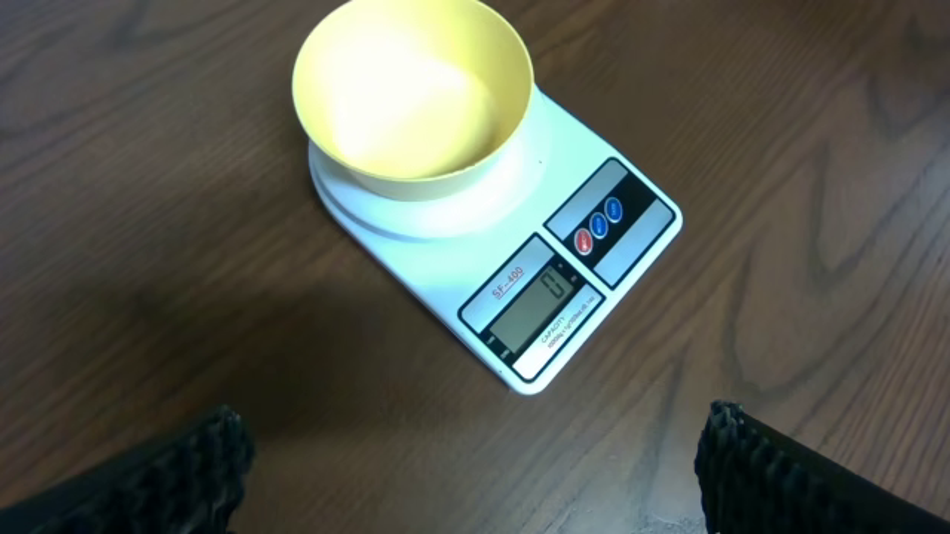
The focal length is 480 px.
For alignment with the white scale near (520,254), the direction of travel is right.
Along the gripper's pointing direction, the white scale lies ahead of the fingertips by 7.1in.
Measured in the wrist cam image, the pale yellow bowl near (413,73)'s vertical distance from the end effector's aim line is 2.0in up.
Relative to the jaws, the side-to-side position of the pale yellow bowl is 1.5in left.
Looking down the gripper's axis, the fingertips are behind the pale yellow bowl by 9.4in.
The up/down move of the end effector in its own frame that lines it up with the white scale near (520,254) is 1.6in down.
